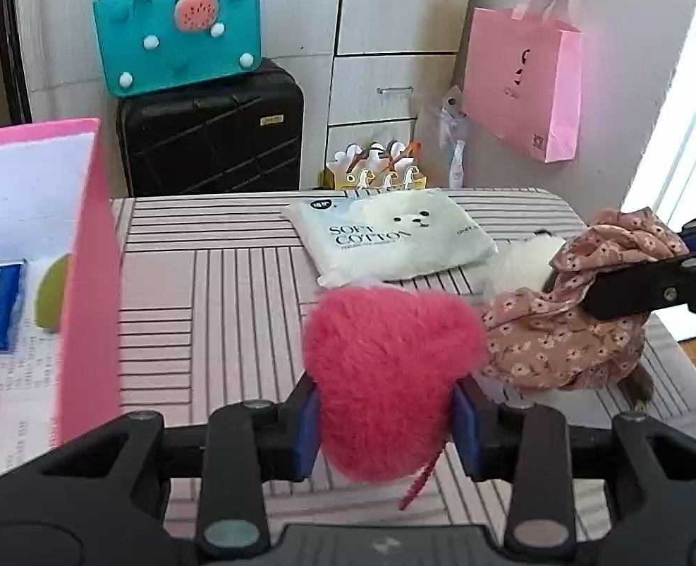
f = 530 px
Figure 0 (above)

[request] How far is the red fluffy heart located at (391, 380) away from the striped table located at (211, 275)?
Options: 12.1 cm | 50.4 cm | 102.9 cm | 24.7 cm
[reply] 24.7 cm
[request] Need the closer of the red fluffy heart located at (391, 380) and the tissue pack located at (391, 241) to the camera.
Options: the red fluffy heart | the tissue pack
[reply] the red fluffy heart
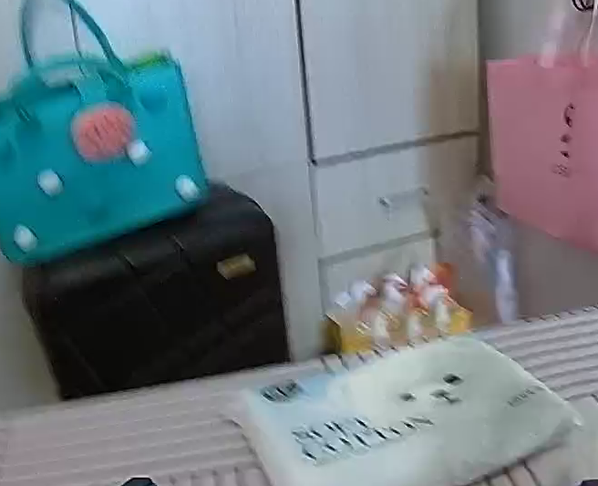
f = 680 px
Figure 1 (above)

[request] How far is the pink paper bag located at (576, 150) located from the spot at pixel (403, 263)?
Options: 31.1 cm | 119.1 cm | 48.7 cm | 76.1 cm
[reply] 48.7 cm
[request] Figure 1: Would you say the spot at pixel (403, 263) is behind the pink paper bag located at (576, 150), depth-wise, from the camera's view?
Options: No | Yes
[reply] Yes
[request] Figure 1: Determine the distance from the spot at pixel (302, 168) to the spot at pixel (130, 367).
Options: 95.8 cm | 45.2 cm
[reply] 45.2 cm
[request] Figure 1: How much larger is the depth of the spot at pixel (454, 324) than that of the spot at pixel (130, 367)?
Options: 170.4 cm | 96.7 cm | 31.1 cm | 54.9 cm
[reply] 31.1 cm
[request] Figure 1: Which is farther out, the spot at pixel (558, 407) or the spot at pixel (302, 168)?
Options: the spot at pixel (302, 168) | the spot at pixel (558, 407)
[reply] the spot at pixel (302, 168)
